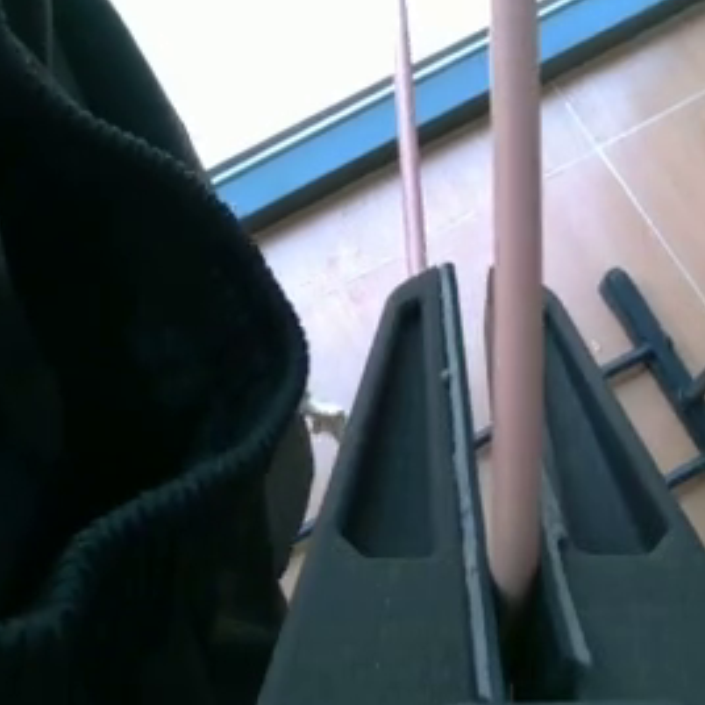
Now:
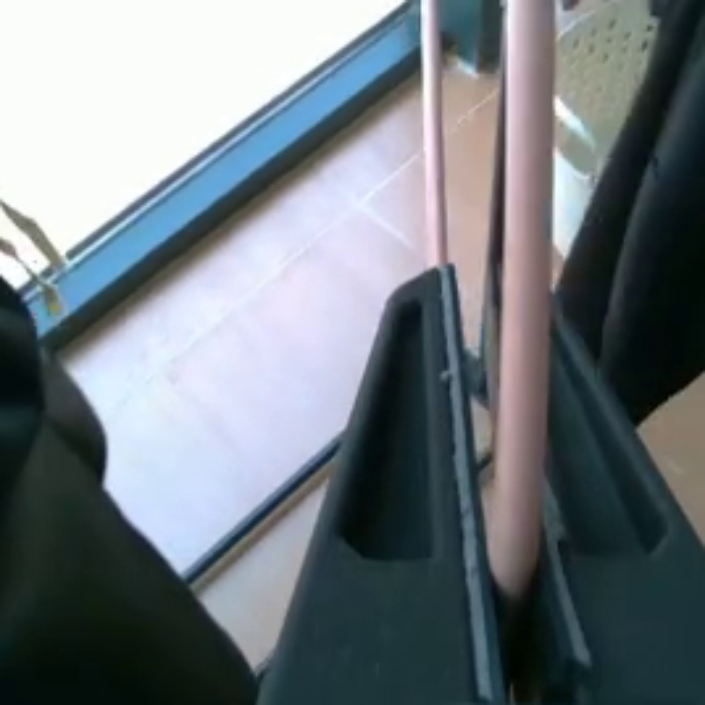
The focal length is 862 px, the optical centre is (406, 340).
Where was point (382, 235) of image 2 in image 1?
[615, 192]
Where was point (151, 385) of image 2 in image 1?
[331, 298]
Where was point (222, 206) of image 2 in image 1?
[447, 116]
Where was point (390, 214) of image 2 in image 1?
[627, 170]
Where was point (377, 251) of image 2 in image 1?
[604, 209]
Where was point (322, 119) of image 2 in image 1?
[581, 39]
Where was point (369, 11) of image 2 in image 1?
out of view
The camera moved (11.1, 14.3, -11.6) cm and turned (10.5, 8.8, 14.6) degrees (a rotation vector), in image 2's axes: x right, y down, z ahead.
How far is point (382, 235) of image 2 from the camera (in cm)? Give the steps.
In image 1: (615, 192)
Lens distortion: small
Without the rotation = (615, 192) rotated by (-10.5, -8.8, -14.6) degrees = (455, 322)
Shift in y = 322 − 235 = 87 px
Pixels from centre = 322 − 340 = -18 px
Depth = (focal length × move down − pixels from centre × move ahead) ÷ shift = (862 × 14.3 − (-18) × (-11.6)) ÷ 87 = (12326.6 − 208.8) ÷ 87 = 12117.8 ÷ 87 = 139.3 cm
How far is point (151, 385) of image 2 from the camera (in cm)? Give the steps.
In image 1: (331, 298)
Lens distortion: small
Without the rotation = (331, 298) rotated by (-10.5, -8.8, -14.6) degrees = (206, 495)
Shift in y = 495 − 385 = 110 px
Pixels from centre = 495 − 340 = 155 px
Depth = (focal length × move down − pixels from centre × move ahead) ÷ shift = (862 × 14.3 − 155 × (-11.6)) ÷ 110 = (12326.6 − (-1798)) ÷ 110 = 14124.6 ÷ 110 = 128.4 cm
